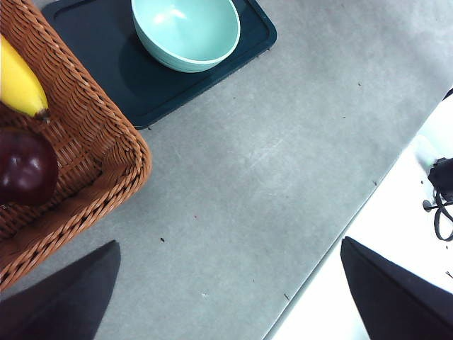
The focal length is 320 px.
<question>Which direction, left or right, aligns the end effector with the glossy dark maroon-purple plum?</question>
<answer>left</answer>
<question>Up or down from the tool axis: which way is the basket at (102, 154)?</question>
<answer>down</answer>
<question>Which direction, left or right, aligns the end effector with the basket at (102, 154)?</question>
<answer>left</answer>
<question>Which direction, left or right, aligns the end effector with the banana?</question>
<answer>left</answer>
